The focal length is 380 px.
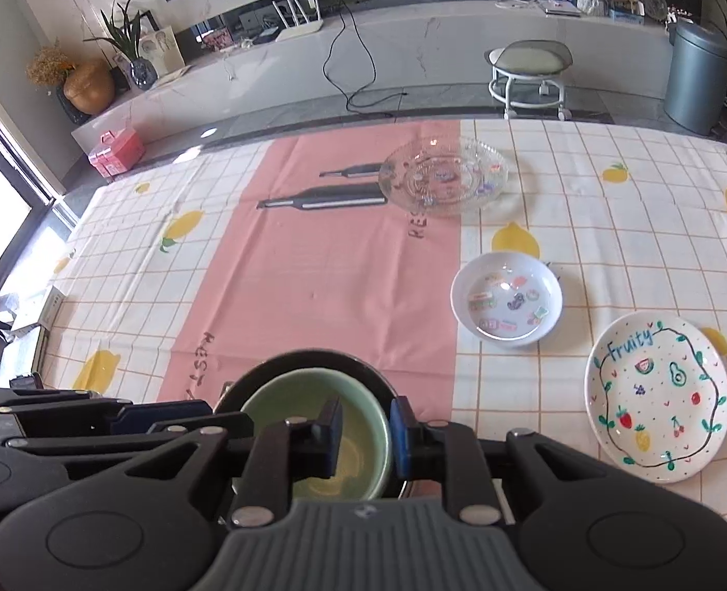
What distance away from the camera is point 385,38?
1.200 m

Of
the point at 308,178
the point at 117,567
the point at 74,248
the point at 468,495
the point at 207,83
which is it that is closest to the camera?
the point at 117,567

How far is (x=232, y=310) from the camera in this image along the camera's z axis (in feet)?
1.262

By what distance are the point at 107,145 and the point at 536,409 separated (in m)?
2.119

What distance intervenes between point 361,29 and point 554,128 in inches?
42.93

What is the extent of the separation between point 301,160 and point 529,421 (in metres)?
0.432

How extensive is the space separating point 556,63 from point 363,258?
1080mm

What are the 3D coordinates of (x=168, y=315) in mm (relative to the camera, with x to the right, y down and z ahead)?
(-225, 22, 408)

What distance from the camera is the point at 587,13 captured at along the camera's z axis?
95.4 centimetres

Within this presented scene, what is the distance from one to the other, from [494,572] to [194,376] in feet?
1.190

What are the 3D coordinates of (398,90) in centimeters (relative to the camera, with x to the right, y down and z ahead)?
(13.5, -80.1, 136.5)

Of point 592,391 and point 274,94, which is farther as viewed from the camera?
point 274,94

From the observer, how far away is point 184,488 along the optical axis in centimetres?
5.9

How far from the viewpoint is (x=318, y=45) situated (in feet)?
4.155

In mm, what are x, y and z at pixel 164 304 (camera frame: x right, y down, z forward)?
(-239, 8, 422)

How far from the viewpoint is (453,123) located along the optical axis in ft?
1.595

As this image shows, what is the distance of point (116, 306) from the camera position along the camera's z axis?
0.447 m

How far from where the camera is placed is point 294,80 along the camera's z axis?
1.421m

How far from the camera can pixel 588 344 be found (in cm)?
27.5

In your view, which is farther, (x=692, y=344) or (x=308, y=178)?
(x=308, y=178)

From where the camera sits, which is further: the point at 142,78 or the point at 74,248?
the point at 142,78

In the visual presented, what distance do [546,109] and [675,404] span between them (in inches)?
46.63

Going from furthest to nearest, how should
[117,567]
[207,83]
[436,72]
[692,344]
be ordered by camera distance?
[207,83]
[436,72]
[692,344]
[117,567]
